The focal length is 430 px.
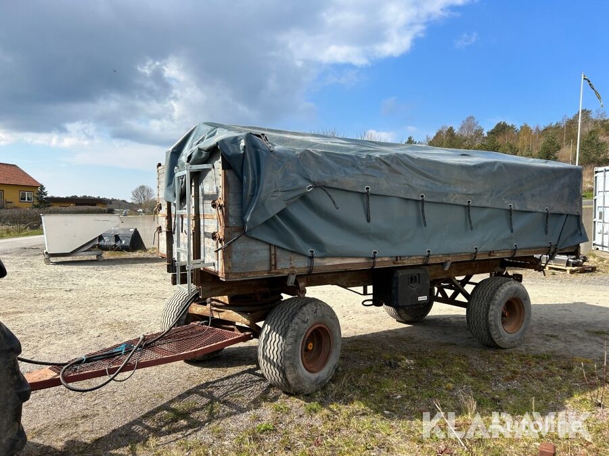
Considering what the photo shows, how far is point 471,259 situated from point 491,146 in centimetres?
3630

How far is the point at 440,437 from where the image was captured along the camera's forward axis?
12.5ft

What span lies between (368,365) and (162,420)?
260cm

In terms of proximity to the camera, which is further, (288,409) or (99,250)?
(99,250)

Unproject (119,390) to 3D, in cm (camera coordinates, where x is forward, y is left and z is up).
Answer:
(477, 204, -179)

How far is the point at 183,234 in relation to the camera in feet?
16.4

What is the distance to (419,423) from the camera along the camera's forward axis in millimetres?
4051

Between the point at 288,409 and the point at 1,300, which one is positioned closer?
the point at 288,409

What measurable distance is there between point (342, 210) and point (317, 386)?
6.31 ft

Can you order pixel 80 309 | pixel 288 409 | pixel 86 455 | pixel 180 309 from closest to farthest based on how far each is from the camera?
pixel 86 455 < pixel 288 409 < pixel 180 309 < pixel 80 309

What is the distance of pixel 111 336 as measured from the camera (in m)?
7.00

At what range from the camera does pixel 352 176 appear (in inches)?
191

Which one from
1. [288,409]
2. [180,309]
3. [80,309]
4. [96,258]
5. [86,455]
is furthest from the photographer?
[96,258]

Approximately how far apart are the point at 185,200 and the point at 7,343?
2439 millimetres

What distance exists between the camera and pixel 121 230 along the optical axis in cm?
1878

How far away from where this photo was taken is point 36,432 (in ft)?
12.7

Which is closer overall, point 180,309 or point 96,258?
point 180,309

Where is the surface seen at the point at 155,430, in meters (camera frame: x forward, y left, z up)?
(3.89, 1.33, -1.82)

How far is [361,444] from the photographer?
3676 millimetres

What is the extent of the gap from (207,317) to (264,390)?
4.35ft

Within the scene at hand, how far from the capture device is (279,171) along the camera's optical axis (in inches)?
170

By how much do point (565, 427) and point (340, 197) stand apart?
3.08 meters

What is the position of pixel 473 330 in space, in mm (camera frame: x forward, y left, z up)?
(6480, -2522, -1526)
